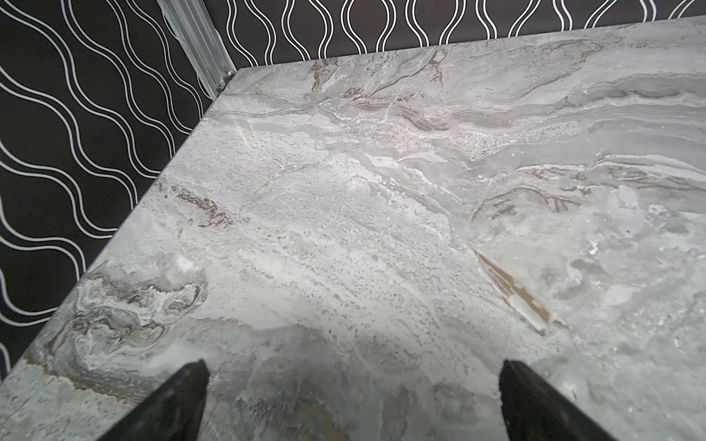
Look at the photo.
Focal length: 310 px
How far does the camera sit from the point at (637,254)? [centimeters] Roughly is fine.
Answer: 16cm.
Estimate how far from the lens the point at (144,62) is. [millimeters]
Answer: 349mm.
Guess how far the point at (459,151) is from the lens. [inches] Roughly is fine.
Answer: 9in.
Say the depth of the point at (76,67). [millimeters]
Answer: 280mm.
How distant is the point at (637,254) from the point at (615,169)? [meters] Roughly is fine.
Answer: 0.06m.
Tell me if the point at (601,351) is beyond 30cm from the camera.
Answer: No.
